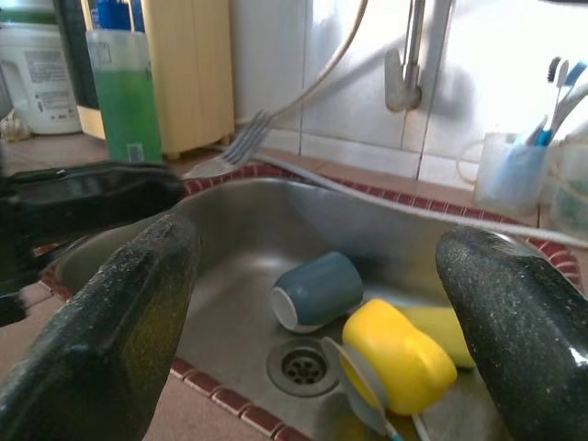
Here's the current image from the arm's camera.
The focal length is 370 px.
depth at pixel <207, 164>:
0.530 m
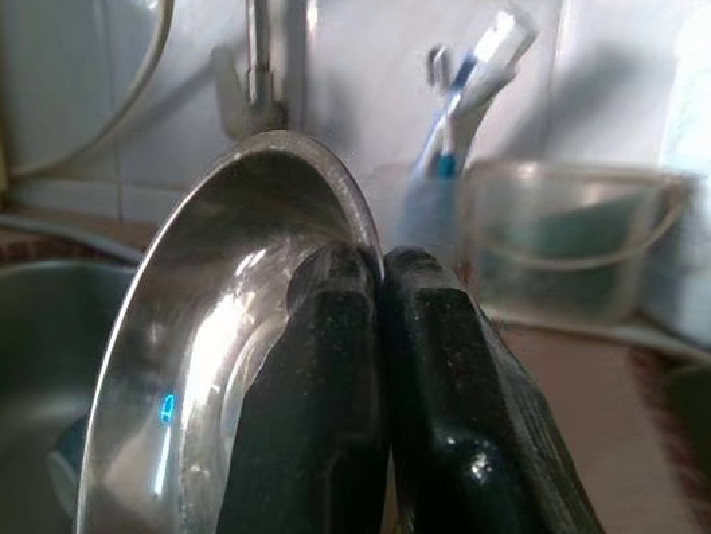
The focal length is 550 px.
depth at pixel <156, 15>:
0.441 m
